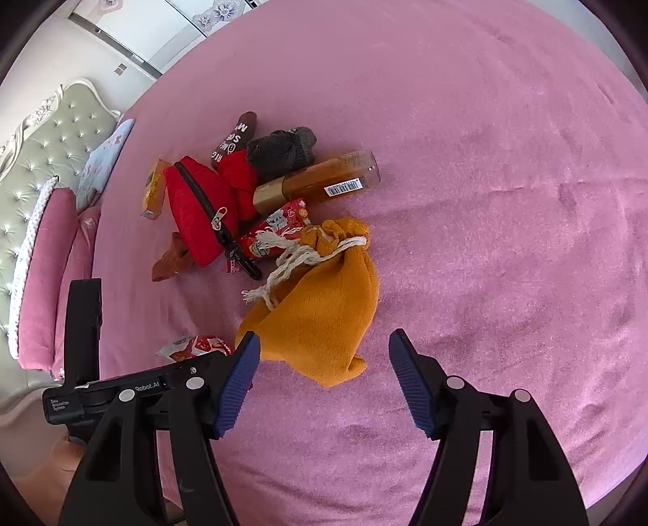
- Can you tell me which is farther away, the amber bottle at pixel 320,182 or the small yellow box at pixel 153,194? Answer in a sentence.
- Looking at the amber bottle at pixel 320,182 and the small yellow box at pixel 153,194, the one further back is the small yellow box.
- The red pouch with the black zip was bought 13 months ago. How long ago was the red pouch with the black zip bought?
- It was bought 13 months ago.
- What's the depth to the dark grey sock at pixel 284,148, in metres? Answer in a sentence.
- The distance from the camera to the dark grey sock at pixel 284,148 is 0.219 metres.
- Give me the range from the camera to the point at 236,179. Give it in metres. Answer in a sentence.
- From the lens, the point at 236,179 is about 0.235 metres away.
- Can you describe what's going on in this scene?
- A small pile of items, including a mustard drawstring pouch, a red zip pouch, a brownish bottle and some shiny red packets, sits on a bed with a pink cover. Black gripper jaws with blue pads reach in from the bottom of the view. Pink pillows and a tufted headboard are on the left.
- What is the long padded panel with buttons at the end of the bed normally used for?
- It is a headboard, used to lean against and to finish off the head of the bed.
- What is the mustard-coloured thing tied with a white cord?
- A drawstring cloth pouch
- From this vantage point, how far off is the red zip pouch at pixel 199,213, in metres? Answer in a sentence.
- The red zip pouch at pixel 199,213 sits 0.211 metres from the camera.
